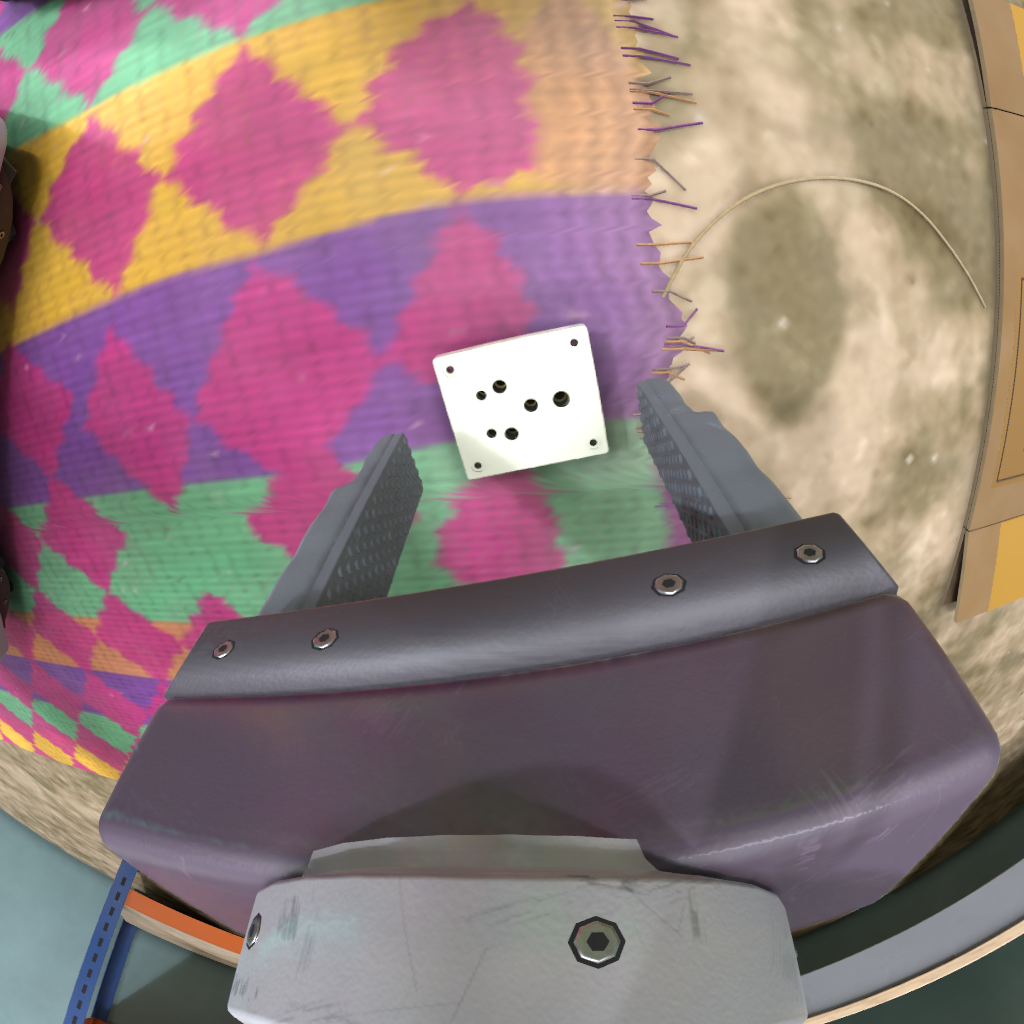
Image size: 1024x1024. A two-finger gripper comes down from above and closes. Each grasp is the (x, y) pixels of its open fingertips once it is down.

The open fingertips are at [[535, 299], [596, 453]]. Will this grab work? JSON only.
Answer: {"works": true}

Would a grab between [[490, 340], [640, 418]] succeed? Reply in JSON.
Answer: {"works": false, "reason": "finger_hits_object"}

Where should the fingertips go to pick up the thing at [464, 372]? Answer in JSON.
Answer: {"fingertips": [[432, 411], [618, 371]]}

